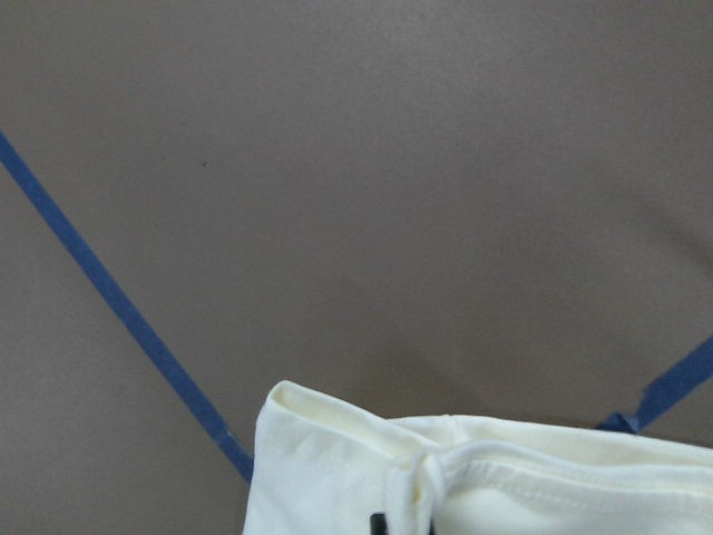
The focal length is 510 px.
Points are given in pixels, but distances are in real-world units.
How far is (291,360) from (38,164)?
0.530 feet

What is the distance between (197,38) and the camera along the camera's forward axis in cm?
22.9

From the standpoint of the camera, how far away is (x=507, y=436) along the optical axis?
185 millimetres

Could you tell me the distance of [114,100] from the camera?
9.47 inches

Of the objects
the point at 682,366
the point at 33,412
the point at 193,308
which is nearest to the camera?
the point at 682,366

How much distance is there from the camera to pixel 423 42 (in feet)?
0.659

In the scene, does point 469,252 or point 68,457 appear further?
point 68,457

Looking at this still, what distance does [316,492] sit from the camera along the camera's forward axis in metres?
0.195

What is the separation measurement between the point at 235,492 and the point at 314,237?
114mm

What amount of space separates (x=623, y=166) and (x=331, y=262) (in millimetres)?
113

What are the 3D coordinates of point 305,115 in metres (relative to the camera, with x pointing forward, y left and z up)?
(0.214, 0.022, 0.063)

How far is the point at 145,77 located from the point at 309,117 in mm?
84

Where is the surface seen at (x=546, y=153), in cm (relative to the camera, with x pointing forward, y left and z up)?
(18.8, -6.9, 4.1)

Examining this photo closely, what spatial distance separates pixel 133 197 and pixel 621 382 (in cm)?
21.6

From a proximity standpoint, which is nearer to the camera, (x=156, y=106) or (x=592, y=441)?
(x=592, y=441)

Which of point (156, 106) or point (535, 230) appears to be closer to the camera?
point (535, 230)

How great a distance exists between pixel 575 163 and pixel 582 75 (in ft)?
0.104

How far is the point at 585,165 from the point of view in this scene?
7.26 inches

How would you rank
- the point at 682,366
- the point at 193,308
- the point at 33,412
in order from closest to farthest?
the point at 682,366
the point at 193,308
the point at 33,412

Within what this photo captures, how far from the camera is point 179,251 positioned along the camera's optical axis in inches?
9.06

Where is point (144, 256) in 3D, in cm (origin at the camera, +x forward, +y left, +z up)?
(23.5, 9.8, 0.4)

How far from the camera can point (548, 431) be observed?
182 millimetres

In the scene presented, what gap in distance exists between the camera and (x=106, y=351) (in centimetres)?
24.1
